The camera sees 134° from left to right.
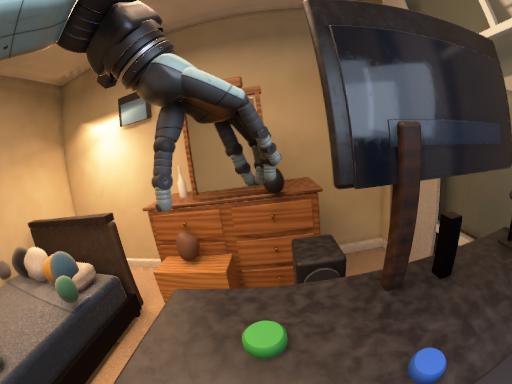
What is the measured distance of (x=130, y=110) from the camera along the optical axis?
6.596 ft

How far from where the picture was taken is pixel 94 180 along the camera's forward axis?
2.27 m

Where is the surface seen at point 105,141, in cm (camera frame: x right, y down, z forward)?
(-181.9, -61.0, 215.5)

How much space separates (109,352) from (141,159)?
6.266 ft

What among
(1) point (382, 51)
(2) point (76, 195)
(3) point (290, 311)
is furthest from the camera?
(2) point (76, 195)

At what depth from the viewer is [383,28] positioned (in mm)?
342

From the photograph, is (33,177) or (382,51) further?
(33,177)

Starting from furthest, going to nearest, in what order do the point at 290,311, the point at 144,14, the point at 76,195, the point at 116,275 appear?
the point at 76,195 > the point at 116,275 > the point at 290,311 > the point at 144,14

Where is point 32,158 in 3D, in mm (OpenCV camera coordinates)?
(-2788, -418, 1672)

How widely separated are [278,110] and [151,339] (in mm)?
1988

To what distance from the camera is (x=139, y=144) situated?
2.13m

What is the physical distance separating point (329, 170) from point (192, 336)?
6.285ft

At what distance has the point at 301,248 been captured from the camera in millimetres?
1138

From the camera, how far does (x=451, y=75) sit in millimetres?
335

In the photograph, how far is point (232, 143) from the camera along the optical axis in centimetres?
25.0

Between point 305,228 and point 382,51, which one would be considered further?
point 305,228

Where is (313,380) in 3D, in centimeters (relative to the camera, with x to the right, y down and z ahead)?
(10.4, 34.2, 28.2)

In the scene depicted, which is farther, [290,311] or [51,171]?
[51,171]

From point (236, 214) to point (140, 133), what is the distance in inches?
59.64

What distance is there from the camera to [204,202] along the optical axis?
1.50 metres

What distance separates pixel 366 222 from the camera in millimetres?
2114

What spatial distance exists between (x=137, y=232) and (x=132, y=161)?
851 millimetres
